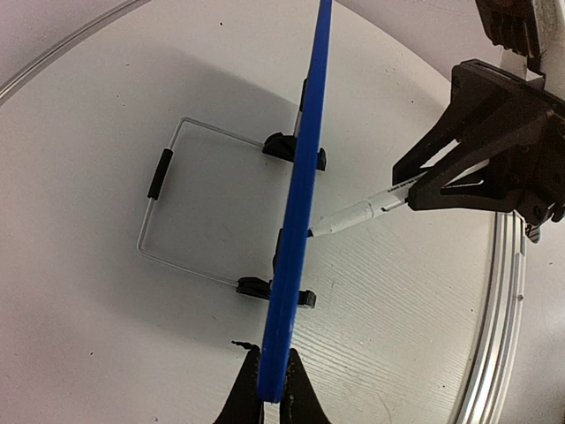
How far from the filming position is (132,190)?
0.276 metres

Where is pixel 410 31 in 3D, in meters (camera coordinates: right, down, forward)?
(0.308, -0.397, 0.554)

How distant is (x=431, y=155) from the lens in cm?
14.7

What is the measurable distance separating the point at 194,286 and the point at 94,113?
22.9 centimetres

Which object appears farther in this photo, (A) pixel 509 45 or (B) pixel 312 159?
(A) pixel 509 45

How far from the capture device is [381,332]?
295mm

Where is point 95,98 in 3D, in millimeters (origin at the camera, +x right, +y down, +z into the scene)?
(-216, -130, 302)

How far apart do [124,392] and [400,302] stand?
30.1 centimetres

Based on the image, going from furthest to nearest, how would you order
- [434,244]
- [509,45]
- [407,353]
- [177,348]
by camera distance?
[434,244] → [407,353] → [177,348] → [509,45]

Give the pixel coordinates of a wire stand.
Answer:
[163, 172]

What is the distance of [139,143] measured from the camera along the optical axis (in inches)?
11.71

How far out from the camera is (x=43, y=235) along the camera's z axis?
230 millimetres

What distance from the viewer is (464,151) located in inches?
4.81

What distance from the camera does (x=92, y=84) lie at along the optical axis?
30.8 cm

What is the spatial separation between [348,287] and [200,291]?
152mm

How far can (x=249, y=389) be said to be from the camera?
0.067 metres

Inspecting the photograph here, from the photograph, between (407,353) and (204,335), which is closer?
(204,335)

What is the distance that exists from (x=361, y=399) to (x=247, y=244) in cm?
20.3
